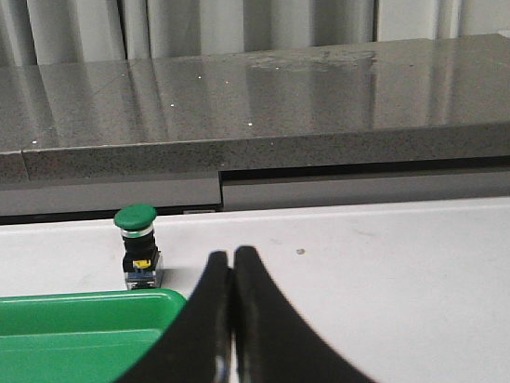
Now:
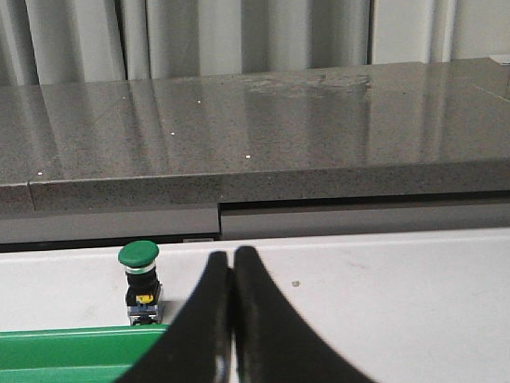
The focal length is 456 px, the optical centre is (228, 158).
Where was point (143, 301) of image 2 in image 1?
[140, 266]
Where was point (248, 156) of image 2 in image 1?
[250, 124]
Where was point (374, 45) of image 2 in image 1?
[380, 21]
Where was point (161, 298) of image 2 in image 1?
[159, 266]
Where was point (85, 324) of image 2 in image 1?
[81, 292]
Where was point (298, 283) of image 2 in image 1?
[303, 250]
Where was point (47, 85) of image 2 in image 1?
[46, 66]
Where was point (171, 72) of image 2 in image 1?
[171, 52]
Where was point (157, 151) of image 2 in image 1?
[156, 121]
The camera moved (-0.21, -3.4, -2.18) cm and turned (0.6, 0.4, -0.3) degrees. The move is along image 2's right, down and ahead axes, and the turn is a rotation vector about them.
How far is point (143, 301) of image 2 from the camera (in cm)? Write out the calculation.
Match in image 1: (140, 266)
Lens distortion: small
With the camera's turn undone = (140, 266) rotated by (-0.6, -0.4, 0.3) degrees = (136, 271)
Shift in y = 271 − 301 = -30 px
Pixels from centre = 271 − 158 = 113 px
Depth = (focal length × move down − pixels from centre × move ahead) / shift = (456 × (-3.4) − 113 × (-2.18)) / (-30) = (-1550.4 − (-246.34)) / (-30) = -1304.06 / (-30) = 43.5 cm
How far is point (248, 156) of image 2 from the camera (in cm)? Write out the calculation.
Match in image 1: (250, 124)
Lens distortion: small
With the camera's turn undone = (250, 124) rotated by (-0.6, -0.4, 0.3) degrees = (247, 129)
Shift in y = 129 − 156 = -27 px
Pixels from centre = 129 − 158 = -29 px
Depth = (focal length × move down − pixels from centre × move ahead) / shift = (456 × (-3.4) − (-29) × (-2.18)) / (-27) = (-1550.4 − 63.22) / (-27) = -1613.62 / (-27) = 59.8 cm
